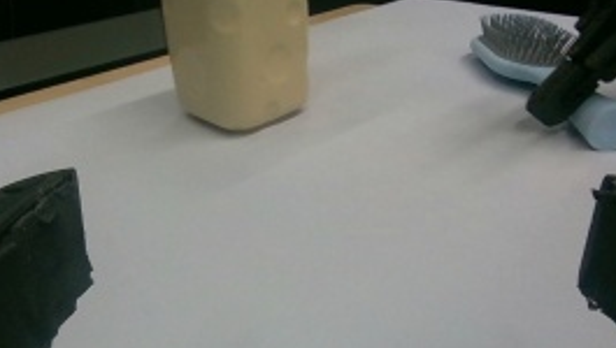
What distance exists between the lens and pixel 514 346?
0.637 feet

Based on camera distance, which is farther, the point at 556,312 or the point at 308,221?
the point at 308,221

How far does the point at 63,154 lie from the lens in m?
0.345

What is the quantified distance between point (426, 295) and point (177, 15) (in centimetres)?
24.7

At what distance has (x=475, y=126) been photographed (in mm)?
364

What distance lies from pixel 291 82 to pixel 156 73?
0.189 meters

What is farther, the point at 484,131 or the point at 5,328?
the point at 484,131

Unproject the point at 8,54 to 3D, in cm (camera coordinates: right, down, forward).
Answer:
(-105.5, -42.2, 171.9)

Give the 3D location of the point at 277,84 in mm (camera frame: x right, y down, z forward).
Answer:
(-22, -64, 360)

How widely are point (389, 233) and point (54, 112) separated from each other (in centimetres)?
30.4

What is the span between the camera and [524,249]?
0.245 m

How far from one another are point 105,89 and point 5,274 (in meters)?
0.426

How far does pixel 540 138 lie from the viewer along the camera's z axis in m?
0.347

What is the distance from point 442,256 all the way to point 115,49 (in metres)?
2.081

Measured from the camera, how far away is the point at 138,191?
0.982 ft

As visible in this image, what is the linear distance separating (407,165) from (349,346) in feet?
0.491

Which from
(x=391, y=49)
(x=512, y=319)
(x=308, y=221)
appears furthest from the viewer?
(x=391, y=49)

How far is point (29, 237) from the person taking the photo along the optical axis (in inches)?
2.93

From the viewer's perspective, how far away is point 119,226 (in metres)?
0.268

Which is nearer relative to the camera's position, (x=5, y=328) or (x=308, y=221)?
(x=5, y=328)

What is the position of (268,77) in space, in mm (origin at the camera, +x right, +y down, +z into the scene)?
(-28, -67, 350)

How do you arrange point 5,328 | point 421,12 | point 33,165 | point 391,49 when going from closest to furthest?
point 5,328 < point 33,165 < point 391,49 < point 421,12

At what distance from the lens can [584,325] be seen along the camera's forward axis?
20.3 cm
